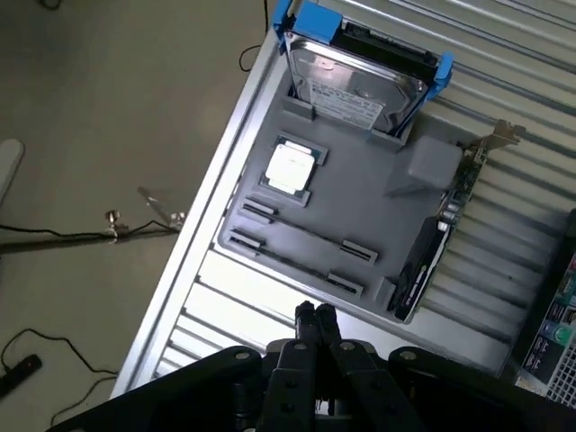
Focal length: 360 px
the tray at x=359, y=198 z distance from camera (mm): 363
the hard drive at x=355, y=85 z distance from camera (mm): 253
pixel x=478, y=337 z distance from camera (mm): 355
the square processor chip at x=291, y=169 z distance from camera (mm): 357
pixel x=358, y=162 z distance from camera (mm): 364
